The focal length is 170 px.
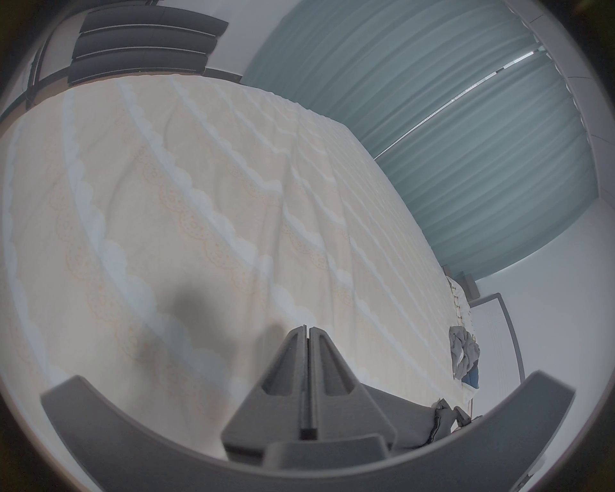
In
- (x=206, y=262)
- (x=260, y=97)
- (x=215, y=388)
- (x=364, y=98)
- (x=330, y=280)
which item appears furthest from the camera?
(x=364, y=98)

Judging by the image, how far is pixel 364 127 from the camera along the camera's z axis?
116.8 centimetres

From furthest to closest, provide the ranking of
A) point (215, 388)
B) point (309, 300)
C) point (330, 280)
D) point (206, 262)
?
1. point (330, 280)
2. point (309, 300)
3. point (206, 262)
4. point (215, 388)

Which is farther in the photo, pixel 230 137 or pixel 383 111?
pixel 383 111

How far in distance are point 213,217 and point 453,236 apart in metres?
1.949

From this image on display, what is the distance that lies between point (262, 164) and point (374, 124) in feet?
4.719

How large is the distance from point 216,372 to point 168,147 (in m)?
0.185

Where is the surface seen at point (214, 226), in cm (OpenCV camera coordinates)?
(-7.1, -1.5, 11.8)

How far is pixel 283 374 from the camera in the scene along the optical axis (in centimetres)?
5.6

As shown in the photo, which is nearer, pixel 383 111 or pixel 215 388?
pixel 215 388

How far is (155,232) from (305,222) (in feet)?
0.473

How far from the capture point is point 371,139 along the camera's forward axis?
3.923 ft

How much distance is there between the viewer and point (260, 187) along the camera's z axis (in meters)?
0.170

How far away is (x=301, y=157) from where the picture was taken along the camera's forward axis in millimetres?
265

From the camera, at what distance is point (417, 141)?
3.463 feet

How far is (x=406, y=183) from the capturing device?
1263 millimetres

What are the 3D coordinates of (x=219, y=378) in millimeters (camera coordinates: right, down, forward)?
(-52, 79, 75)

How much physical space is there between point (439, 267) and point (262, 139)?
1368mm

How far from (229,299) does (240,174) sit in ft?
0.416

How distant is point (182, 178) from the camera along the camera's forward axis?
0.371 feet

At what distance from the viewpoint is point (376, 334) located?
0.627ft

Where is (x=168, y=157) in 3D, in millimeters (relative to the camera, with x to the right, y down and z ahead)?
(-123, -78, 109)

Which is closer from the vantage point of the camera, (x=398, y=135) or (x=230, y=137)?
(x=230, y=137)
